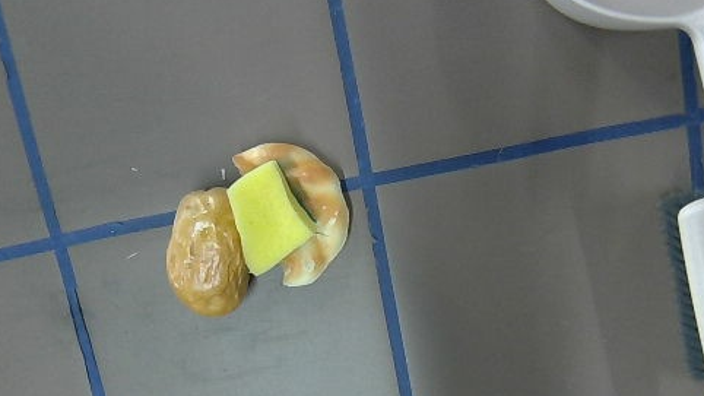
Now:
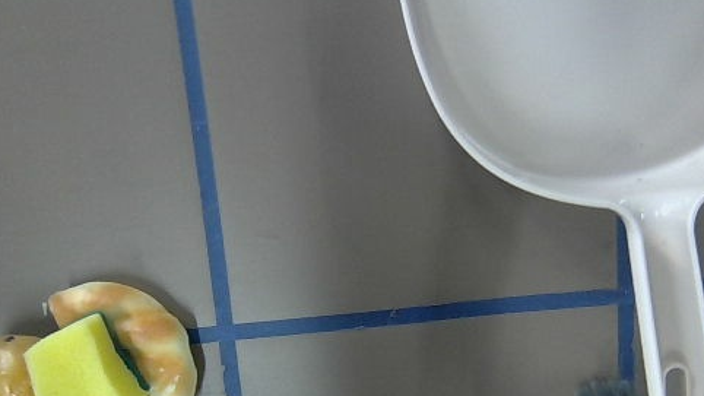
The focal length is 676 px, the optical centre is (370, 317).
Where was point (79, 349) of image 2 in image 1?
[266, 185]
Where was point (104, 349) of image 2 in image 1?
[283, 187]
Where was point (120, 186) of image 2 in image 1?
[276, 68]
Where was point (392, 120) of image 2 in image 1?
out of view
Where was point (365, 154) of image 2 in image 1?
[470, 21]
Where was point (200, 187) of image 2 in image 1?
[340, 61]
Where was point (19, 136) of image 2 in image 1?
[196, 36]
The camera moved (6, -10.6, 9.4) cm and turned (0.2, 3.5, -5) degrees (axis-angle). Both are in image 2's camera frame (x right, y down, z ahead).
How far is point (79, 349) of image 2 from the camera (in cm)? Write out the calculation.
Match in image 1: (266, 185)
Lens distortion: small
Without the rotation = (266, 185) rotated by (-0.2, -3.5, 5) degrees = (235, 176)
Disparity in y = 176 - 349 = -173 px
Pixels from centre = 176 - 317 = -141 px
Depth = (focal length × move down - pixels from centre × move ahead) / disparity = (676 × (-10.6) - (-141) × 9.4) / (-173) = (-7165.6 - (-1325.4)) / (-173) = -5840.2 / (-173) = 33.8 cm
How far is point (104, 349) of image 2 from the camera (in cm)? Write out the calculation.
Match in image 1: (283, 187)
Lens distortion: small
Without the rotation = (283, 187) rotated by (-0.2, -3.5, 5) degrees = (252, 179)
Disparity in y = 179 - 349 = -170 px
Pixels from centre = 179 - 317 = -138 px
Depth = (focal length × move down - pixels from centre × move ahead) / disparity = (676 × (-10.6) - (-138) × 9.4) / (-170) = (-7165.6 - (-1297.2)) / (-170) = -5868.4 / (-170) = 34.5 cm
